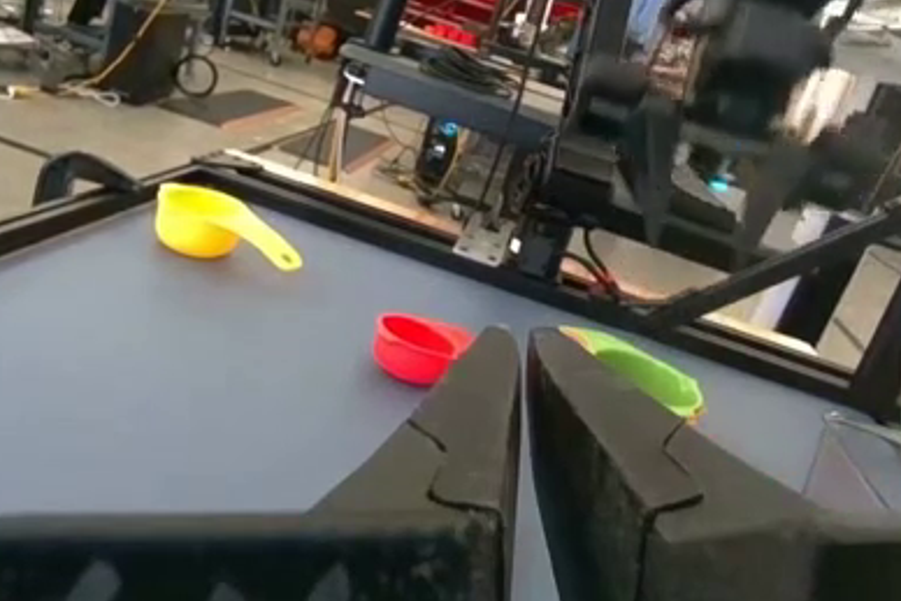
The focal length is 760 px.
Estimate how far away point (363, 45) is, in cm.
123.2
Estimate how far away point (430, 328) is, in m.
0.553
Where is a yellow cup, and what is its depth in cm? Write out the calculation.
Position in the image: (207, 221)
Endpoints: (157, 216), (279, 234)
Size in pixels = sqrt((279 - 157)^2 + (234 - 216)^2) = 123 px
Physical size ≈ 10.1 cm
Depth = focal length * physical size / size in pixels = 760 * 10.1 / 123 = 62.4 cm
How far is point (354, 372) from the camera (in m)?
0.517
